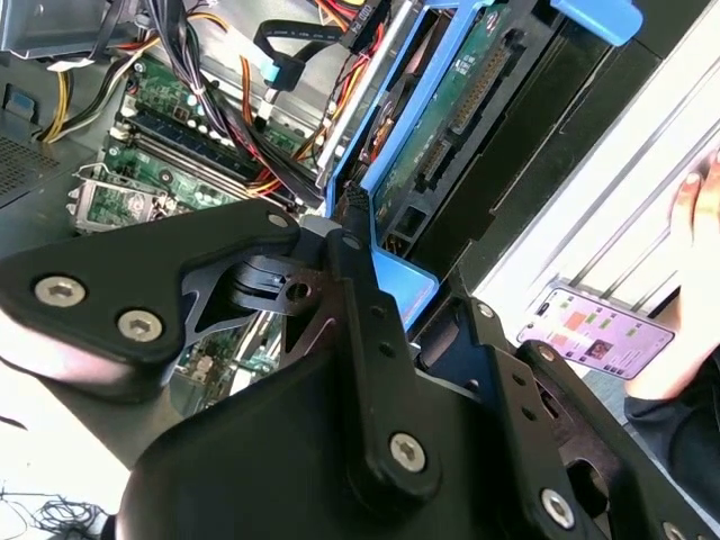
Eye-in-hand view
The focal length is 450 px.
Input: If I'm looking through this camera, how far away is the point at [152, 340]? (in cm) Number only.
Output: 6.5
Input: Taking depth into account, what's the distance between the point at [152, 340] and the point at [478, 270]? (in cm) Number only.
Output: 19.4
Input: The point at [478, 270] or the point at [235, 415], farther from camera?
Output: point at [478, 270]
